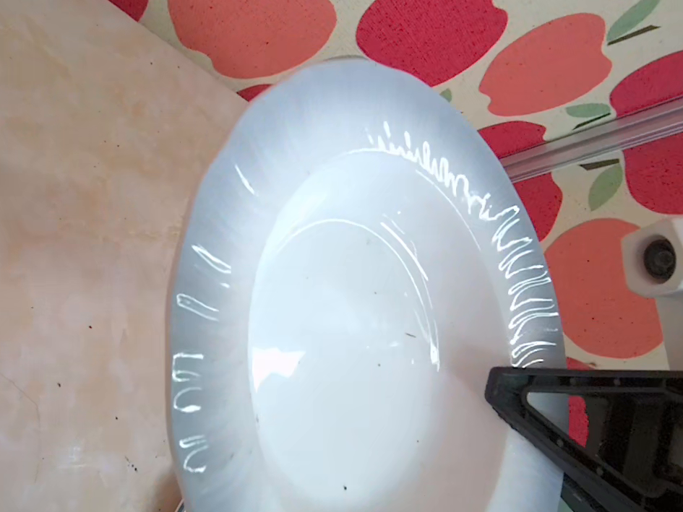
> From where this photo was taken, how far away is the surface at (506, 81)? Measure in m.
Approx. 0.71 metres.
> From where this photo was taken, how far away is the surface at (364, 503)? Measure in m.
Approx. 0.20 metres.
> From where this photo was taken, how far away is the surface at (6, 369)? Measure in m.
Approx. 0.23 metres.
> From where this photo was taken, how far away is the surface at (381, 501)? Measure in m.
Approx. 0.20 metres.
